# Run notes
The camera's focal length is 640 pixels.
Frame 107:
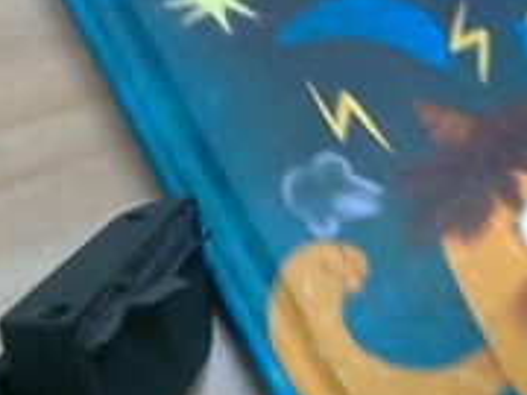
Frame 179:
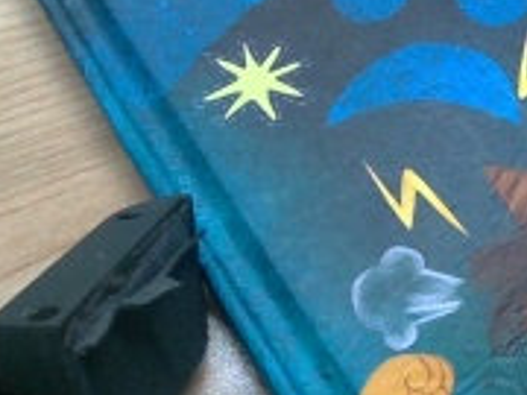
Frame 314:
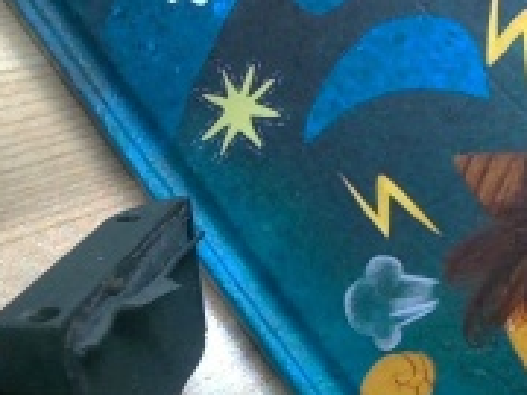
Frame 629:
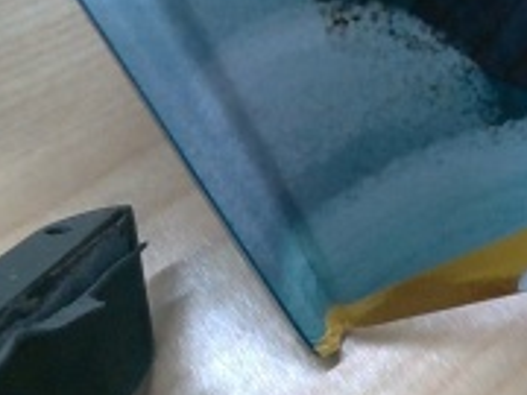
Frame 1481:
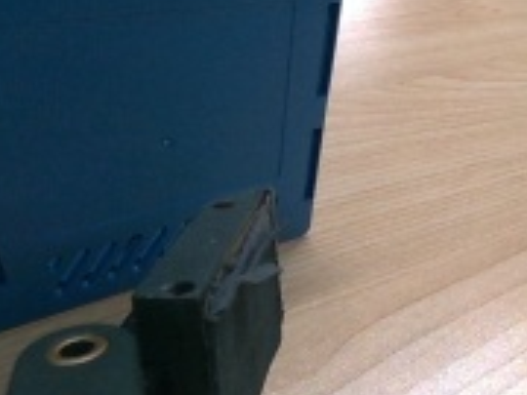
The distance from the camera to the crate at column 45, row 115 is 14 centimeters.
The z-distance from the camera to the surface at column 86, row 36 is 14 centimeters.
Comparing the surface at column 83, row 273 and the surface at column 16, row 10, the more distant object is the surface at column 83, row 273.
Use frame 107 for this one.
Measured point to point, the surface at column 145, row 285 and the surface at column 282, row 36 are 8 centimeters apart.
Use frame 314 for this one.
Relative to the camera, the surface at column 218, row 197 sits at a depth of 13 centimeters.
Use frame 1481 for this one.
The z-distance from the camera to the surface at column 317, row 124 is 18 centimeters.
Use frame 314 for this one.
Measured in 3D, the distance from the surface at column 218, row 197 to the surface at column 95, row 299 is 6 centimeters.
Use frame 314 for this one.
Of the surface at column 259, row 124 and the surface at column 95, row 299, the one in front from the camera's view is the surface at column 95, row 299.
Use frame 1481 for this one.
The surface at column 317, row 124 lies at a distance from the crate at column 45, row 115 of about 7 centimeters.
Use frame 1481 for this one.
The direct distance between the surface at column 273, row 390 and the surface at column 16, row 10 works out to 10 centimeters.
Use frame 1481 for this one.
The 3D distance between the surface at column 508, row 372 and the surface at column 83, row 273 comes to 12 centimeters.
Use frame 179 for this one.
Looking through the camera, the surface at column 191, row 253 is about 9 centimeters away.
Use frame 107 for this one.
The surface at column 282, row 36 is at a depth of 14 centimeters.
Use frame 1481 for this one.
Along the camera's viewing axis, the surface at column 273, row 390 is 16 centimeters out.
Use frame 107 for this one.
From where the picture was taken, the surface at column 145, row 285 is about 8 centimeters away.
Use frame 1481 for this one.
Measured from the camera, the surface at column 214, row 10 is 14 centimeters away.
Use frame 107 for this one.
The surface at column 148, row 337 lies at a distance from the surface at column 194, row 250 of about 2 centimeters.
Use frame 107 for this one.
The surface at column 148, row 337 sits 8 centimeters from the camera.
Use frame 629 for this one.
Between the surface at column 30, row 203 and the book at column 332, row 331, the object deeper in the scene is the surface at column 30, row 203.
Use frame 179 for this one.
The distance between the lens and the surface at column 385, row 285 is 10 centimeters.
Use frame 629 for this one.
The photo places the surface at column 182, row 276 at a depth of 11 centimeters.
